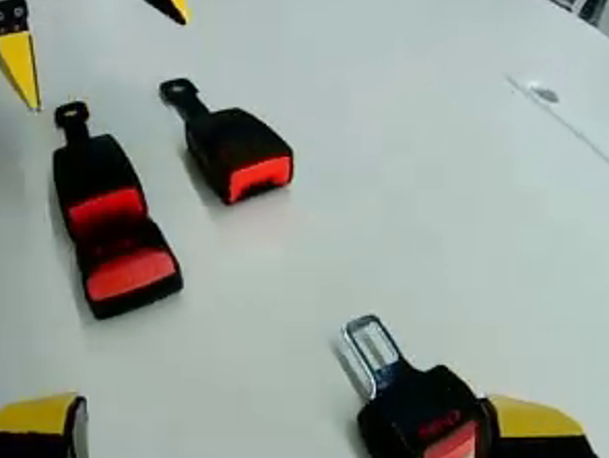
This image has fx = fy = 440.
(1) Which object, the point at (510,56) or the point at (316,93), has more distance to the camera?
A. the point at (510,56)
B. the point at (316,93)
Solution: A. the point at (510,56)
(2) Looking at this photo, what's the depth of the point at (217,38)?
A. 91.6 centimetres
B. 21.4 centimetres
C. 44.2 centimetres
D. 10.3 centimetres
Solution: C. 44.2 centimetres
(3) Please compute the straight-line distance between the point at (541,318) and the point at (537,95).
A. 67.4 centimetres
B. 127.3 centimetres
C. 35.7 centimetres
Solution: C. 35.7 centimetres
(4) Need depth of the point at (411,11) from the camera.
A. 19.2 centimetres
B. 33.6 centimetres
C. 59.0 centimetres
D. 103.6 centimetres
Solution: C. 59.0 centimetres
(5) the depth at the point at (541,318)?
A. 50.5 centimetres
B. 25.5 centimetres
C. 35.9 centimetres
D. 71.2 centimetres
Solution: B. 25.5 centimetres
(6) Work out which of the point at (537,95) and the point at (65,112) is closer to the camera.
A. the point at (65,112)
B. the point at (537,95)
Solution: A. the point at (65,112)
(7) How much is the distance from the point at (65,112) to the point at (510,56)?
A. 58.3 centimetres
B. 92.7 centimetres
C. 147.5 centimetres
D. 36.7 centimetres
Solution: A. 58.3 centimetres
